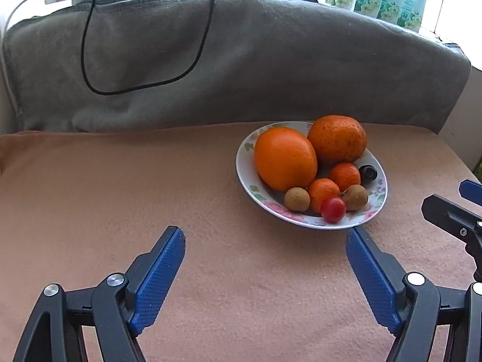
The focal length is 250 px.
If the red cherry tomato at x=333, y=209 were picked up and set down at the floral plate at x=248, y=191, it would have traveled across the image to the left.
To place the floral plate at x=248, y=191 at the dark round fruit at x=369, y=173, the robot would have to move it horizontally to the right in the image.
